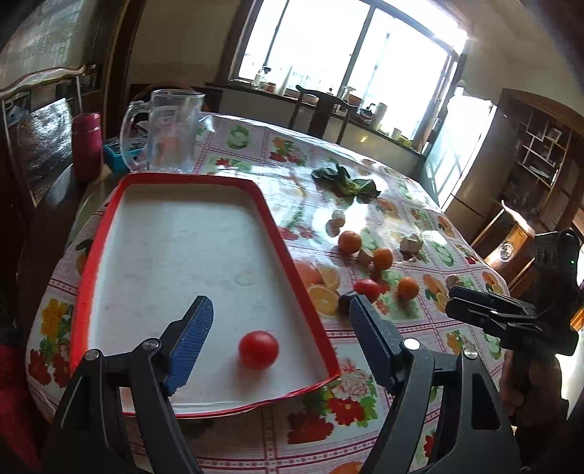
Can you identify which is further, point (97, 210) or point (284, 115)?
point (284, 115)

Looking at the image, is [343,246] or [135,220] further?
[343,246]

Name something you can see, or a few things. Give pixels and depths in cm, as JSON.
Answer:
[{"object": "round red tomato", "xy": [258, 349], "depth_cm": 15.2}, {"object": "red-rimmed tray", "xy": [200, 261], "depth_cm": 23.4}]

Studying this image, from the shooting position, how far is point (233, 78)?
1.37 metres

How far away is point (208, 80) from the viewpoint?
51.11 inches

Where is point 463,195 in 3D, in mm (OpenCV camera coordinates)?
(1349, -325, 1234)

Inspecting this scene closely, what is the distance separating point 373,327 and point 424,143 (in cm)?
215.3

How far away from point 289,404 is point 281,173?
0.41 m

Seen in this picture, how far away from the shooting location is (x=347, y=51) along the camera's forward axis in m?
1.24

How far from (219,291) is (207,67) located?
172.6 centimetres

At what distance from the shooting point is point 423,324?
255 millimetres

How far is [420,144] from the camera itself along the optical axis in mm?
1630

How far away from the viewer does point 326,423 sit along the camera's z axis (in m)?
0.14

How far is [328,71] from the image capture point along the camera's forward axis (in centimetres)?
136.1

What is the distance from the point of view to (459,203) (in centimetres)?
127.4

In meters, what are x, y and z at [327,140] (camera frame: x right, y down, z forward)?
(0.353, -0.748, 1.564)

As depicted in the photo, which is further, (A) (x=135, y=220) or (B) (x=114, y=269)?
(A) (x=135, y=220)

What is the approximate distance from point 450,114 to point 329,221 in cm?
194.9
